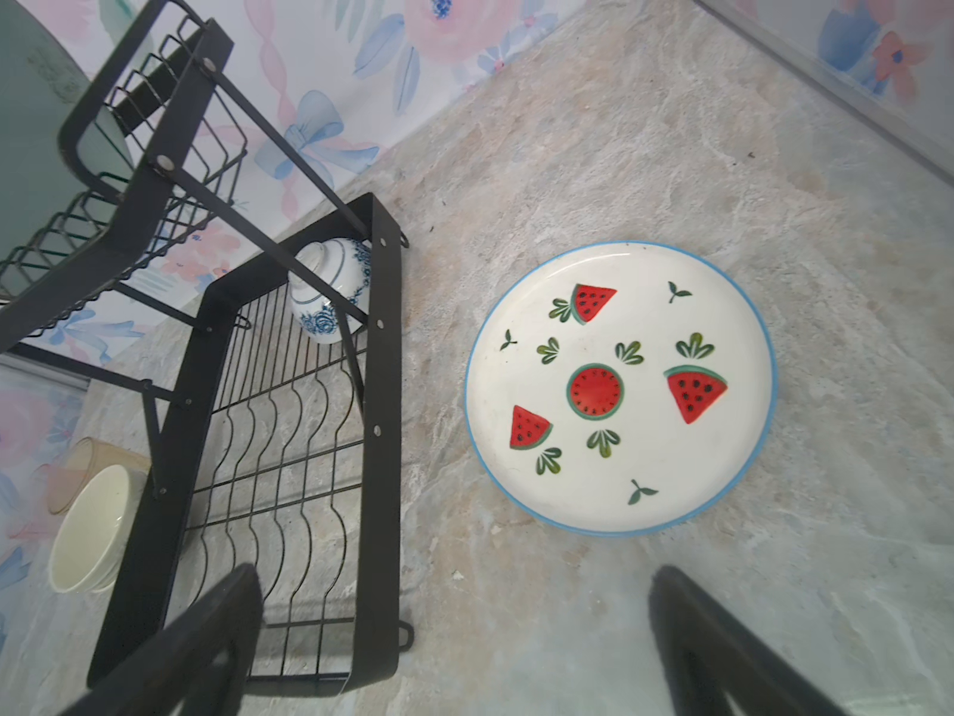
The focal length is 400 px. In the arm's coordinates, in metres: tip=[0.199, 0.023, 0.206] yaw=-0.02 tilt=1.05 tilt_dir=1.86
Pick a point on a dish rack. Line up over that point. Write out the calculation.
Dish rack: at (378, 434)
Going straight down, the gripper lands at: (605, 590)
Offset right in the picture ≈ -0.143 m
Offset up in the picture ≈ 0.103 m
Picture right, in the arm's axes = (cos(yaw), sin(yaw)) = (cos(-0.02), sin(-0.02)) = (1.000, -0.020)
Picture up, in the arm's axes = (-sin(yaw), cos(yaw)) = (0.020, 1.000)
Move = offset right · picture right + offset up · picture up = -0.143 · (1.000, -0.020) + 0.103 · (0.020, 1.000) = (-0.141, 0.106) m
New position = tip + move = (0.199, 0.023) + (-0.141, 0.106) = (0.058, 0.129) m
Distance to move = √((-0.141)² + 0.106²) = 0.176 m
Lined up before moving (within 0.02 m)? 0.176 ≥ 0.02, so no
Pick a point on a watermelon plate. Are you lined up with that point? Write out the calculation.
Watermelon plate: at (620, 387)
Going straight down, the gripper lands at: (605, 590)
Offset right in the picture ≈ 0.034 m
Offset up in the picture ≈ 0.118 m
Picture right, in the arm's axes = (cos(yaw), sin(yaw)) = (cos(-0.02), sin(-0.02)) = (1.000, -0.020)
Picture up, in the arm's axes = (-sin(yaw), cos(yaw)) = (0.020, 1.000)
Move = offset right · picture right + offset up · picture up = 0.034 · (1.000, -0.020) + 0.118 · (0.020, 1.000) = (0.036, 0.117) m
New position = tip + move = (0.199, 0.023) + (0.036, 0.117) = (0.235, 0.140) m
Distance to move = √(0.036² + 0.117²) = 0.122 m
Lined up (within 0.02 m)? 0.122 ≥ 0.02, so no
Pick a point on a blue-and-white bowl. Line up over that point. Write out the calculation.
Blue-and-white bowl: at (353, 272)
Going straight down, the gripper lands at: (605, 590)
Offset right in the picture ≈ -0.182 m
Offset up in the picture ≈ 0.262 m
Picture right, in the arm's axes = (cos(yaw), sin(yaw)) = (cos(-0.02), sin(-0.02)) = (1.000, -0.020)
Picture up, in the arm's axes = (-sin(yaw), cos(yaw)) = (0.020, 1.000)
Move = offset right · picture right + offset up · picture up = -0.182 · (1.000, -0.020) + 0.262 · (0.020, 1.000) = (-0.177, 0.266) m
New position = tip + move = (0.199, 0.023) + (-0.177, 0.266) = (0.022, 0.289) m
Distance to move = √((-0.177)² + 0.266²) = 0.320 m
Lined up before moving (within 0.02 m)? 0.320 ≥ 0.02, so no
